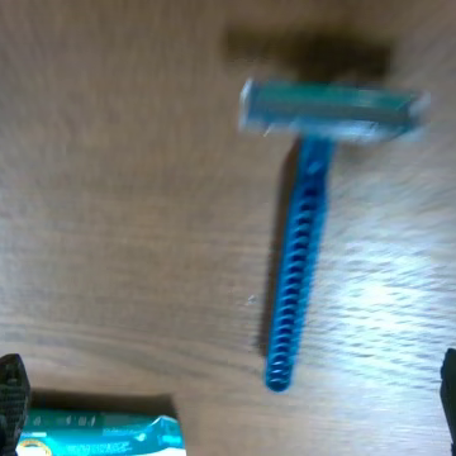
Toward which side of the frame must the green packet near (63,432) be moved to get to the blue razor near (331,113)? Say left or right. right
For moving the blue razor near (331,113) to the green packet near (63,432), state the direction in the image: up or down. down
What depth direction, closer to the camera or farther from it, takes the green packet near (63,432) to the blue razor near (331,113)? closer
